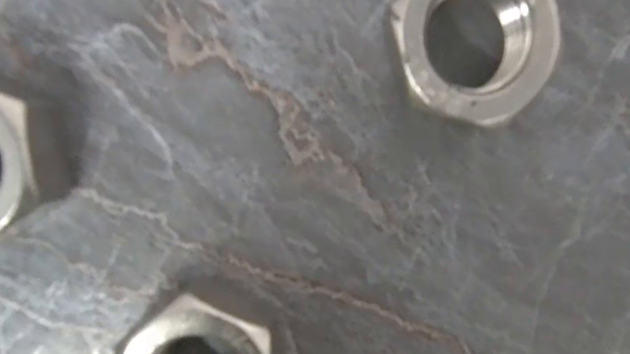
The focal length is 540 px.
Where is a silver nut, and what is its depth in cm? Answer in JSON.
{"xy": [476, 13], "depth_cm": 8.7}
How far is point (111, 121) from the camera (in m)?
0.087
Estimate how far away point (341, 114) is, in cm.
8.9
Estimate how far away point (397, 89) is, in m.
0.089
